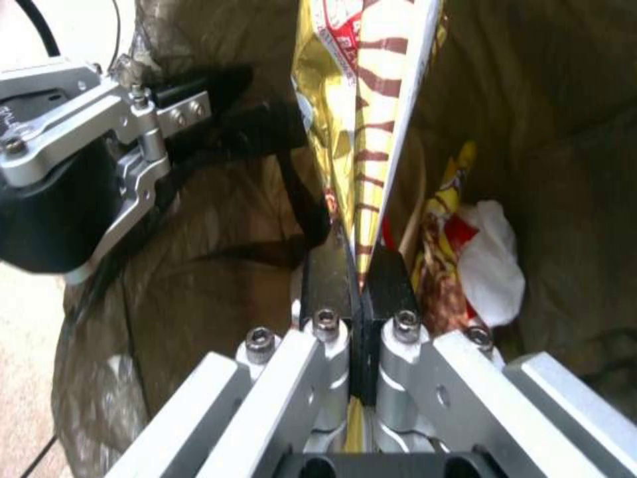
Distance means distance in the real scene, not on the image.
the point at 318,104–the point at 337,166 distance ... 2.3 centimeters
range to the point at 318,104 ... 13.0 centimeters
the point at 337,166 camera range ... 12.1 centimeters
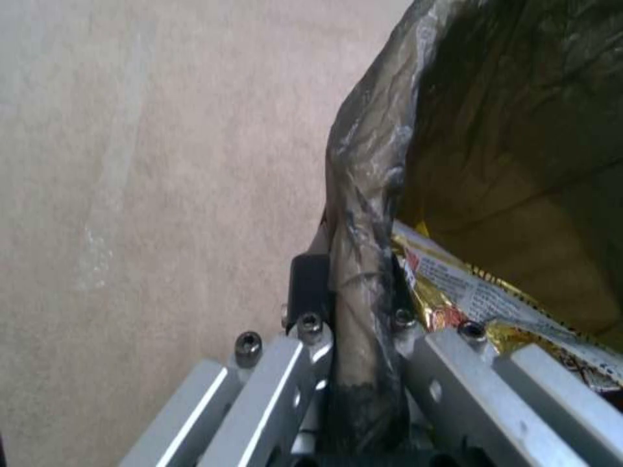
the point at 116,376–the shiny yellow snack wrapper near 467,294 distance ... 41.2 centimeters
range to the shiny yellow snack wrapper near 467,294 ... 29.6 centimeters
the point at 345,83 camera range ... 82.6 centimeters
